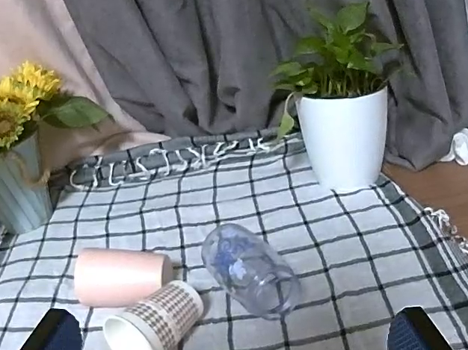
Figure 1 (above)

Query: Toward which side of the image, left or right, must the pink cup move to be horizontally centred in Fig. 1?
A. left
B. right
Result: B
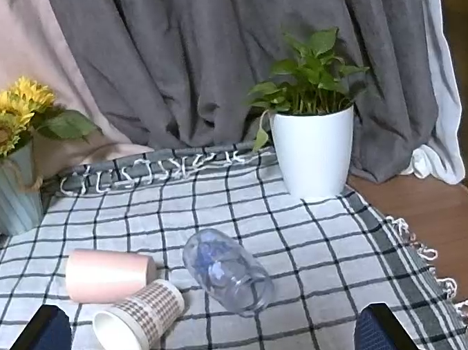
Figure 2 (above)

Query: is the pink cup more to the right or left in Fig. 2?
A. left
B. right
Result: A
